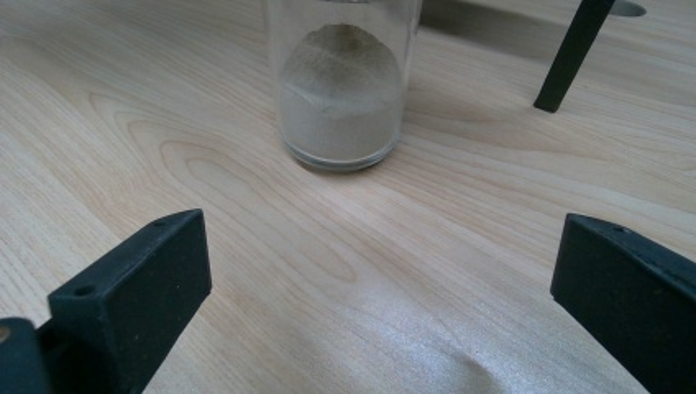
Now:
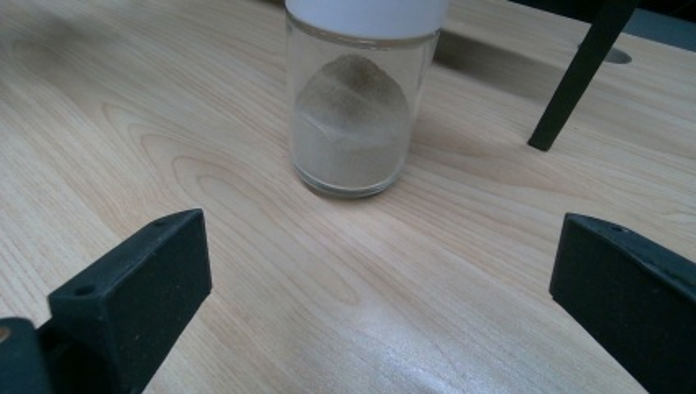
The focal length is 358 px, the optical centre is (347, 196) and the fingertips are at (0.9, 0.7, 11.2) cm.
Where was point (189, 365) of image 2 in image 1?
[179, 350]
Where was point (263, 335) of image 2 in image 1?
[255, 317]
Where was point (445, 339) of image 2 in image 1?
[449, 311]
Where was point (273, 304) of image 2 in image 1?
[265, 285]
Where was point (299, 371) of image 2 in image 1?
[293, 352]
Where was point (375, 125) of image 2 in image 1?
[364, 91]
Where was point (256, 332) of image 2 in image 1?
[248, 314]
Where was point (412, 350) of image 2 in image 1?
[413, 325]
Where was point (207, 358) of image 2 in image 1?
[197, 343]
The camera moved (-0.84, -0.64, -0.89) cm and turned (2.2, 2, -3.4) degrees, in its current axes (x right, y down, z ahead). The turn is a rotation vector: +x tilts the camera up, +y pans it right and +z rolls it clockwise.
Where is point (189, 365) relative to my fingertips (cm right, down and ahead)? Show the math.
Same point in image 1: (179, 350)
Lens distortion: small
Without the rotation = (179, 350) rotated by (-2.2, -2, 3.4) degrees = (151, 358)
Disparity in x = 151 − 189 = -38 px
Pixels from centre = 151 − 347 = -196 px
Depth = (focal length × move right − pixels from centre × move ahead) ÷ disparity = (358 × (-0.84) − (-196) × (-0.89)) ÷ (-38) = (-300.72 − 174.44) ÷ (-38) = -475.16 ÷ (-38) = 12.5 cm
Right of the camera = (x − centre x) × depth ÷ focal length = (189 − 347) × 12.5 ÷ 358 = -5.5 cm
Down from the camera = (y − centre y) × depth ÷ focal length = (365 − 196) × 12.5 ÷ 358 = 5.9 cm
From the fingertips = (right, down, depth) − fingertips = (-5.5, 5.9, 12.5) − (0.9, 0.7, 11.2) = (-6.4, 5.2, 1.3) cm
If I closed now, would that point be between the fingertips? no
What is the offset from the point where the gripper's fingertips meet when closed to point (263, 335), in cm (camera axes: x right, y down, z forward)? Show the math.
Same point in image 1: (255, 317)
Lens distortion: small
Without the rotation = (255, 317) rotated by (-2.2, -2, 3.4) degrees = (233, 328)
Disparity in x = 233 − 263 = -30 px
Pixels from centre = 233 − 347 = -114 px
Depth = (focal length × move right − pixels from centre × move ahead) ÷ disparity = (358 × (-0.84) − (-114) × (-0.89)) ÷ (-30) = (-300.72 − 101.46) ÷ (-30) = -402.18 ÷ (-30) = 13.4 cm
Right of the camera = (x − centre x) × depth ÷ focal length = (263 − 347) × 13.4 ÷ 358 = -3.1 cm
Down from the camera = (y − centre y) × depth ÷ focal length = (335 − 196) × 13.4 ÷ 358 = 5.2 cm
From the fingertips = (right, down, depth) − fingertips = (-3.1, 5.2, 13.4) − (0.9, 0.7, 11.2) = (-4.0, 4.5, 2.2) cm
If I closed now, would that point be between the fingertips? no
